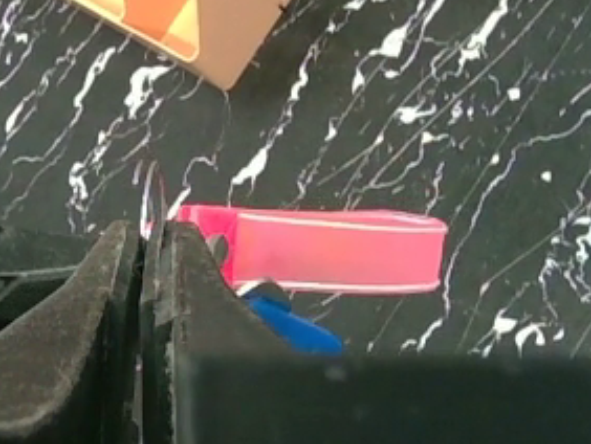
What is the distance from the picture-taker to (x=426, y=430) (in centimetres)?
3.4

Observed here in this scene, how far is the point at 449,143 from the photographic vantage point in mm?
440

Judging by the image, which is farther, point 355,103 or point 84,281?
point 355,103

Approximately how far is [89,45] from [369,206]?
0.29 meters

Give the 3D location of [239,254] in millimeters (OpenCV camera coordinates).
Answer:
(-13, 7, 185)

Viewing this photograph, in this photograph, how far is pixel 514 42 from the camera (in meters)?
0.44

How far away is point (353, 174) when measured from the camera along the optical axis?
463mm

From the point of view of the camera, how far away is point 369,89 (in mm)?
475

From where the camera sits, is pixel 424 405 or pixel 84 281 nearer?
pixel 424 405

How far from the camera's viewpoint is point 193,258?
11.9cm

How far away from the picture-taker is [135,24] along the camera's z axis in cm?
54.4

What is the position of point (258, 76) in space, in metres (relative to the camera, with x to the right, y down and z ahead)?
(-0.024, -0.092, 0.519)

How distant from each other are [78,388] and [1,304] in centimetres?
15.1

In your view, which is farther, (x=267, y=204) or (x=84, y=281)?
(x=267, y=204)

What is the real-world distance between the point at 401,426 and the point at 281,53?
49.6 cm

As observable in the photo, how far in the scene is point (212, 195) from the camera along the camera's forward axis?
19.92 inches

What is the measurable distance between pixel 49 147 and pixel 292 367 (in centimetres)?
59.3

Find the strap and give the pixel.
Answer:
[327,252]
